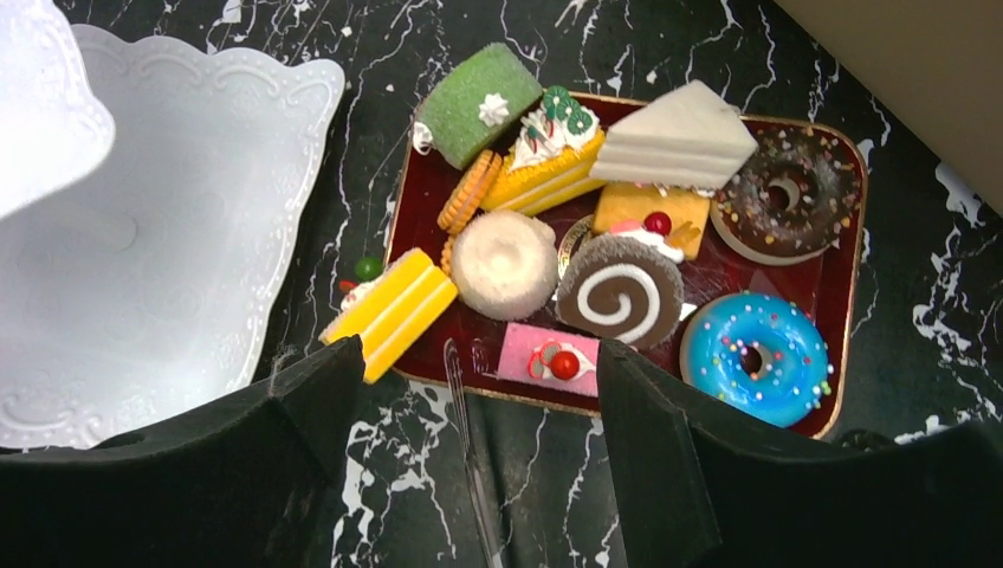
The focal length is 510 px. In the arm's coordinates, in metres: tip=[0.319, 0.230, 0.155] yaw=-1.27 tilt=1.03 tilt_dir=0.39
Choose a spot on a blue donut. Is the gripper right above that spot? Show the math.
Blue donut: pixel (746, 322)
Going straight down, the gripper lands at: (514, 355)
Error right in the picture: about 0.111 m
Error up in the picture: about 0.015 m
Picture right, in the arm's axes = (cos(yaw), sin(yaw)) = (cos(-1.27), sin(-1.27)) = (0.296, -0.955)
Picture up, in the arm's axes = (-sin(yaw), cos(yaw)) = (0.955, 0.296)
Move = error right * picture right + error up * picture up = 0.111 * (0.296, -0.955) + 0.015 * (0.955, 0.296) = (0.047, -0.102) m
Target = tip + move = (0.319, 0.230) + (0.047, -0.102) = (0.366, 0.128) m
Length of the move = sqrt(0.047^2 + (-0.102)^2) = 0.112 m
Lined up (within 0.02 m)? 0.112 >= 0.02, so no
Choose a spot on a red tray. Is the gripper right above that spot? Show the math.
Red tray: pixel (813, 283)
Going straight down, the gripper lands at: (514, 355)
Error right in the picture: about 0.155 m
Error up in the picture: about 0.036 m
Picture right, in the arm's axes = (cos(yaw), sin(yaw)) = (cos(-1.27), sin(-1.27)) = (0.296, -0.955)
Picture up, in the arm's axes = (-sin(yaw), cos(yaw)) = (0.955, 0.296)
Move = error right * picture right + error up * picture up = 0.155 * (0.296, -0.955) + 0.036 * (0.955, 0.296) = (0.080, -0.137) m
Target = tip + move = (0.319, 0.230) + (0.080, -0.137) = (0.399, 0.093) m
Length of the move = sqrt(0.080^2 + (-0.137)^2) = 0.159 m
Lined up (within 0.02 m)? 0.159 >= 0.02, so no
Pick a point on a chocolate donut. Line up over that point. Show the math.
Chocolate donut: pixel (782, 225)
Going straight down, the gripper lands at: (514, 355)
Error right in the picture: about 0.131 m
Error up in the picture: about 0.061 m
Picture right, in the arm's axes = (cos(yaw), sin(yaw)) = (cos(-1.27), sin(-1.27)) = (0.296, -0.955)
Picture up, in the arm's axes = (-sin(yaw), cos(yaw)) = (0.955, 0.296)
Move = error right * picture right + error up * picture up = 0.131 * (0.296, -0.955) + 0.061 * (0.955, 0.296) = (0.097, -0.107) m
Target = tip + move = (0.319, 0.230) + (0.097, -0.107) = (0.416, 0.123) m
Length of the move = sqrt(0.097^2 + (-0.107)^2) = 0.144 m
Lined up to begin with (within 0.02 m)? 0.144 >= 0.02, so no
